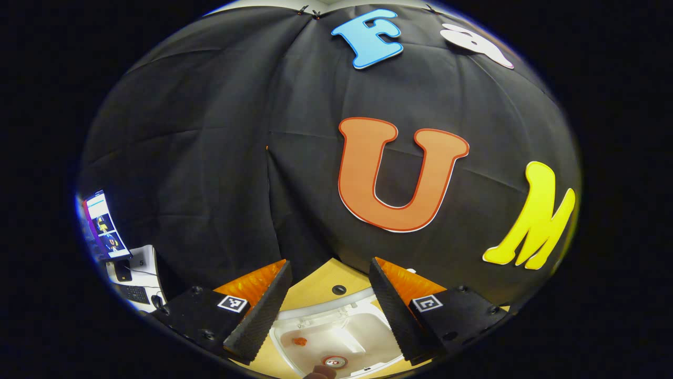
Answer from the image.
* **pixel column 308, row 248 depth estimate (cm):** 63
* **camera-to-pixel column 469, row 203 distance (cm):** 26
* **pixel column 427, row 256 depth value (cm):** 34
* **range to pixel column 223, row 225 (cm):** 54
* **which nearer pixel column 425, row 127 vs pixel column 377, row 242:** pixel column 425, row 127
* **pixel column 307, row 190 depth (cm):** 50
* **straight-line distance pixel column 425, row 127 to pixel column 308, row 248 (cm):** 61
